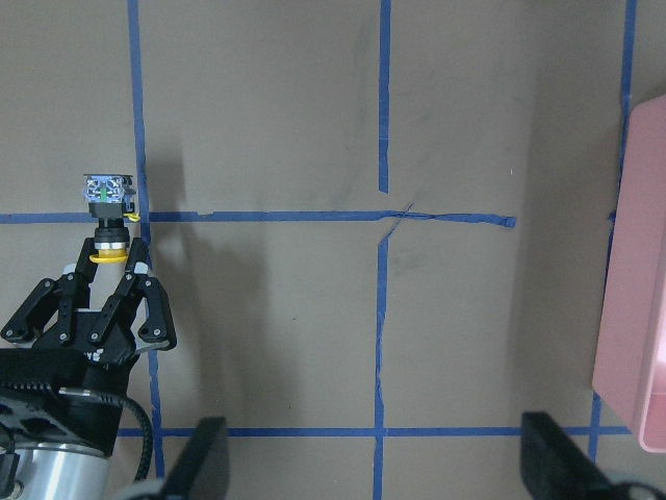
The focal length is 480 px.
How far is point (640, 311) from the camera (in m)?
0.430
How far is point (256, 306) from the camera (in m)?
0.501
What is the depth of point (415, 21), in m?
0.455
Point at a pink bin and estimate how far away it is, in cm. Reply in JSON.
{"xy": [630, 367], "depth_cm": 44.2}
